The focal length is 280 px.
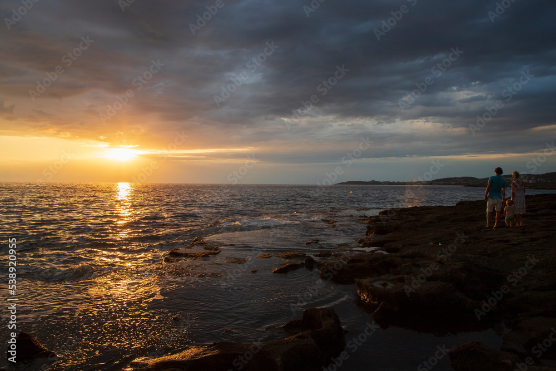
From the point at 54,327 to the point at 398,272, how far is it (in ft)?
28.7

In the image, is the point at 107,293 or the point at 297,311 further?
the point at 107,293

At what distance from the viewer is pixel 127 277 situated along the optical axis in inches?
399

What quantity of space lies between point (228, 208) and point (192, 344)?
111ft

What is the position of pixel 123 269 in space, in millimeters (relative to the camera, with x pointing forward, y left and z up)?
(11219, 6088, -3313)

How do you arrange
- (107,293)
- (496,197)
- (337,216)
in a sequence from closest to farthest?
(107,293)
(496,197)
(337,216)

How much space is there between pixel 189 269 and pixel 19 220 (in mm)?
22651

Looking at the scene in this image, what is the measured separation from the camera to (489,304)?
252 inches

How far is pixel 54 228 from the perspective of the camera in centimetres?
2070

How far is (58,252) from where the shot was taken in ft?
45.5

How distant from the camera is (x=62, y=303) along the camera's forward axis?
762 cm

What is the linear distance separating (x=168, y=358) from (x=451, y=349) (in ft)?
15.9

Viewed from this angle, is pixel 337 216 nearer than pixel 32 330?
No

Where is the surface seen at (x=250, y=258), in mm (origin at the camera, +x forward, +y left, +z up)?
(12562, 1216, -3218)

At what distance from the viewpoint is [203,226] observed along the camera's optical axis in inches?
925

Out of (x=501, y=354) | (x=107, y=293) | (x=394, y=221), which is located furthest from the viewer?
(x=394, y=221)

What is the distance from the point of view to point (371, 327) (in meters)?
6.11

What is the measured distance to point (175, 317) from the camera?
666cm

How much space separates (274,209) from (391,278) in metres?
29.9

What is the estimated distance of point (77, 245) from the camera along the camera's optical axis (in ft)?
51.7

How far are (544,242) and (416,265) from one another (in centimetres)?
434

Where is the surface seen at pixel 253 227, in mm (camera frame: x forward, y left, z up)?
(22125, 1925, -3288)
